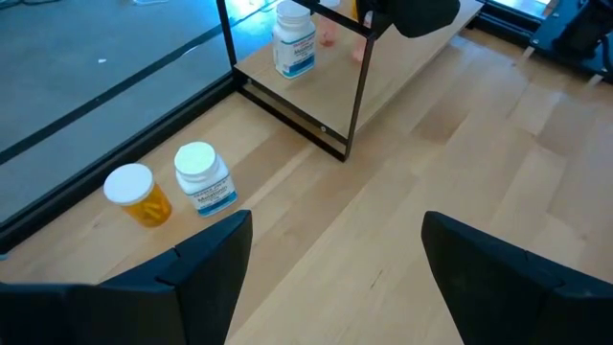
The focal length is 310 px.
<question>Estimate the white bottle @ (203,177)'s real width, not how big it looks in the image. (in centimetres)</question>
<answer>around 5.0 centimetres</answer>
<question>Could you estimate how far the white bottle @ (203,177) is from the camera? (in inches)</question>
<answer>around 11.7 inches</answer>
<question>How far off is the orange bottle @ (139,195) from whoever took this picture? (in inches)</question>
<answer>around 11.6 inches</answer>
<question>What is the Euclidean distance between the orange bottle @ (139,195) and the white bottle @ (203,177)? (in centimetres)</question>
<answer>around 6.2 centimetres</answer>
